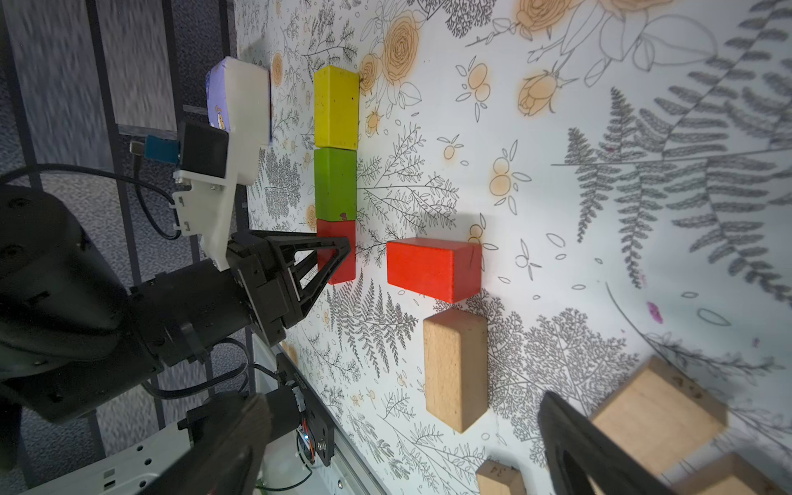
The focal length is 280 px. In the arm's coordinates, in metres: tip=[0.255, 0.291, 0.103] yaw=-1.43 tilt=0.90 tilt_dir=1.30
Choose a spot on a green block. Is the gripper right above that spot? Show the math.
Green block: at (334, 162)
Where the gripper would land: (527, 330)
Offset right in the image ≈ -0.168 m
Offset up in the image ≈ 0.101 m
Image right, in the arm's axes = (cos(yaw), sin(yaw)) = (cos(-1.43), sin(-1.43)) = (0.140, -0.990)
Image up, in the arm's axes = (-sin(yaw), cos(yaw)) = (0.990, 0.140)
Move = offset right × image right + offset up × image up = -0.168 × (0.140, -0.990) + 0.101 × (0.990, 0.140) = (0.076, 0.180) m
Goal = tip + move = (0.255, 0.291) + (0.076, 0.180) = (0.331, 0.471) m
Distance to move = √(0.076² + 0.180²) = 0.195 m
Lined up (within 0.02 m)? 0.195 ≥ 0.02, so no
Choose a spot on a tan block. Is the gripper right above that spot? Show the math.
Tan block: at (455, 331)
Where the gripper would land: (527, 330)
Offset right in the image ≈ -0.029 m
Offset up in the image ≈ -0.002 m
Image right, in the arm's axes = (cos(yaw), sin(yaw)) = (cos(-1.43), sin(-1.43)) = (0.140, -0.990)
Image up, in the arm's axes = (-sin(yaw), cos(yaw)) = (0.990, 0.140)
Move = offset right × image right + offset up × image up = -0.029 × (0.140, -0.990) + (-0.002) × (0.990, 0.140) = (-0.006, 0.028) m
Goal = tip + move = (0.255, 0.291) + (-0.006, 0.028) = (0.249, 0.319) m
Distance to move = √((-0.006)² + 0.028²) = 0.029 m
Lined up (within 0.02 m)? 0.029 ≥ 0.02, so no
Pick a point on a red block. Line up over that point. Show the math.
Red block: at (433, 267)
Where the gripper would land: (527, 330)
Offset right in the image ≈ -0.044 m
Offset up in the image ≈ 0.030 m
Image right, in the arm's axes = (cos(yaw), sin(yaw)) = (cos(-1.43), sin(-1.43)) = (0.140, -0.990)
Image up, in the arm's axes = (-sin(yaw), cos(yaw)) = (0.990, 0.140)
Move = offset right × image right + offset up × image up = -0.044 × (0.140, -0.990) + 0.030 × (0.990, 0.140) = (0.024, 0.048) m
Goal = tip + move = (0.255, 0.291) + (0.024, 0.048) = (0.279, 0.339) m
Distance to move = √(0.024² + 0.048²) = 0.054 m
Lined up to begin with (within 0.02 m)? 0.054 ≥ 0.02, so no
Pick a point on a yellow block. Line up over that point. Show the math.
Yellow block: at (336, 83)
Where the gripper would land: (527, 330)
Offset right in the image ≈ -0.159 m
Offset up in the image ≈ 0.159 m
Image right, in the arm's axes = (cos(yaw), sin(yaw)) = (cos(-1.43), sin(-1.43)) = (0.140, -0.990)
Image up, in the arm's axes = (-sin(yaw), cos(yaw)) = (0.990, 0.140)
Move = offset right × image right + offset up × image up = -0.159 × (0.140, -0.990) + 0.159 × (0.990, 0.140) = (0.135, 0.180) m
Goal = tip + move = (0.255, 0.291) + (0.135, 0.180) = (0.390, 0.471) m
Distance to move = √(0.135² + 0.180²) = 0.225 m
Lined up to begin with (within 0.02 m)? 0.225 ≥ 0.02, so no
